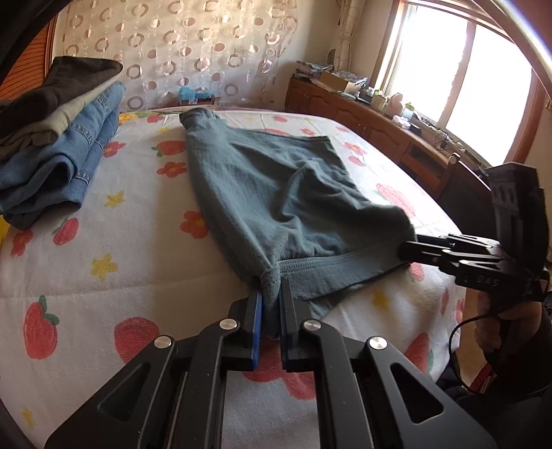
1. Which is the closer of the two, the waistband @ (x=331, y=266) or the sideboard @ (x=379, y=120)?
I'd say the waistband.
